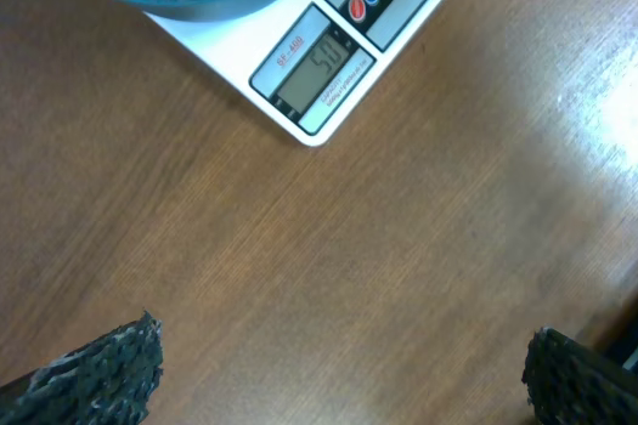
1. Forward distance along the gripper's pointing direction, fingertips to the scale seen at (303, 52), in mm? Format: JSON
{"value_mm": 203}
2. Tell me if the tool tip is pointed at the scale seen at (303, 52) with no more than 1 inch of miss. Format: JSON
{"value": false}
